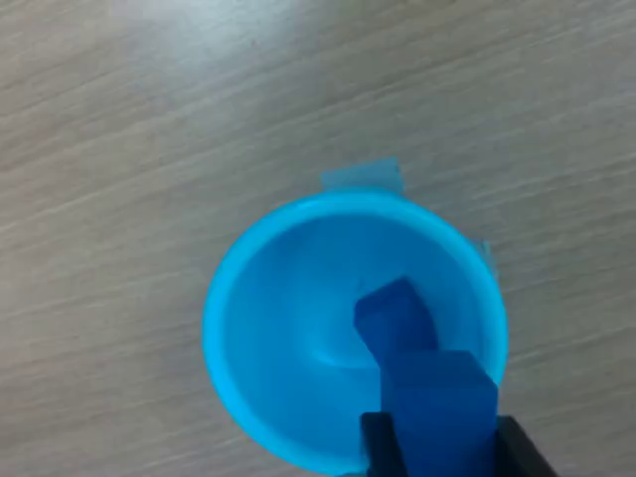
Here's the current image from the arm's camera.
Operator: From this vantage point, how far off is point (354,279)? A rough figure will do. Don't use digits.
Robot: two hundred sixty-five millimetres
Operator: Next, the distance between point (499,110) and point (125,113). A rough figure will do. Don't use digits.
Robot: one hundred fifty-seven millimetres
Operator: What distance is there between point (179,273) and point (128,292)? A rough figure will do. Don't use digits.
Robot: twenty-six millimetres
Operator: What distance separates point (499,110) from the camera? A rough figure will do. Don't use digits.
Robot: two hundred forty-eight millimetres
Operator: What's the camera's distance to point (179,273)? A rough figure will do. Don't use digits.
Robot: two hundred seventy-eight millimetres
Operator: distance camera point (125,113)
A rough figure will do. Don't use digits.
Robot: two hundred sixty-three millimetres
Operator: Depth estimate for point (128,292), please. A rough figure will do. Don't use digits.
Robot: two hundred eighty-two millimetres
